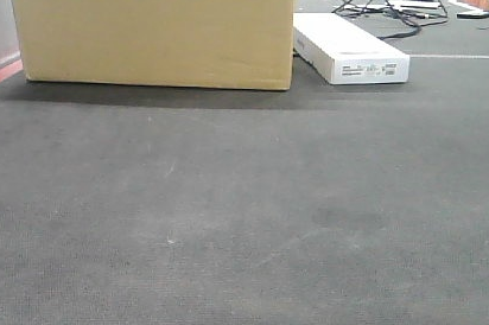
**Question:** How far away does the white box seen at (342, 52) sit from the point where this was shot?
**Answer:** About 106.8 cm.

